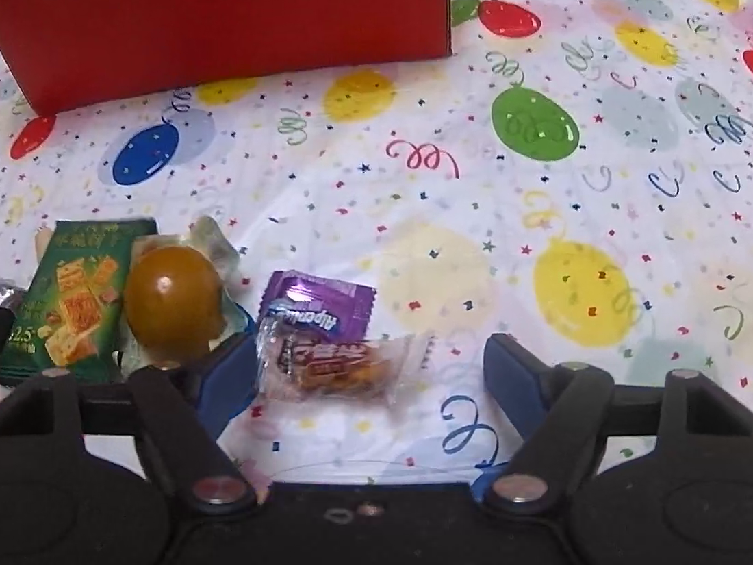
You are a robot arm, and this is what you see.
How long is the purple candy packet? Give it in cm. Roughly 3.9 centimetres.
